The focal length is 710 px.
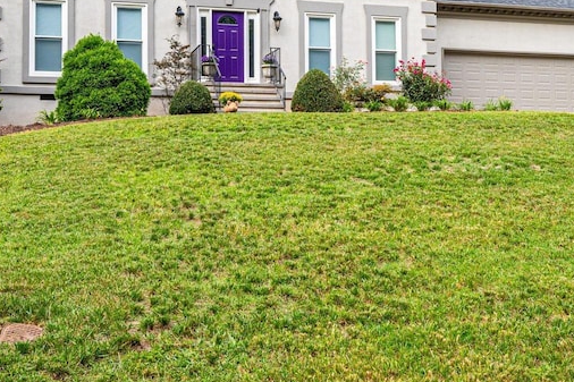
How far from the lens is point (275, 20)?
17.1 metres

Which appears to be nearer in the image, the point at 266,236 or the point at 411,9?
the point at 266,236

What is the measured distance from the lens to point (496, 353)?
4526 millimetres

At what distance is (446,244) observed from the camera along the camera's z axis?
6.57m

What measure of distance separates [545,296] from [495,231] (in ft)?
5.14

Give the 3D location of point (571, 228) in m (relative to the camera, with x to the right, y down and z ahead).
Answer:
(2.81, 0.36, 7.00)

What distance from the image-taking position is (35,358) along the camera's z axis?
4.45m

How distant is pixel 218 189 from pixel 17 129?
6.71m

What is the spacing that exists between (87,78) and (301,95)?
14.2ft

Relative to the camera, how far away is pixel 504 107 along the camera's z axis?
604 inches

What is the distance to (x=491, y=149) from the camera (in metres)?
10.1

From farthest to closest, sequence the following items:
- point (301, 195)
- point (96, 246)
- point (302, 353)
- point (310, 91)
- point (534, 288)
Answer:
point (310, 91)
point (301, 195)
point (96, 246)
point (534, 288)
point (302, 353)

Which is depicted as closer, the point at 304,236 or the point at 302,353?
the point at 302,353

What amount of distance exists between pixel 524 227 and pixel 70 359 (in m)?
4.56

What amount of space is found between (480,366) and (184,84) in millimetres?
11530

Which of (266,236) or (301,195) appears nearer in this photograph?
(266,236)

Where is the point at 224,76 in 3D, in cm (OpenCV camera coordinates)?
(-152, -278, 1698)

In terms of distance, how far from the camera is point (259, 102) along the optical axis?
54.4ft

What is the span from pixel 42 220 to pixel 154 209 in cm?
115

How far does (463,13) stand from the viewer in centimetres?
1907

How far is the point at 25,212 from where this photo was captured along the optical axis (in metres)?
7.75

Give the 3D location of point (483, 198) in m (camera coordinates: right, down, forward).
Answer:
(2.22, 0.08, 7.99)

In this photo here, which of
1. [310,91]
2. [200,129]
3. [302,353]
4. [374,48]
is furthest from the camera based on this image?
[374,48]
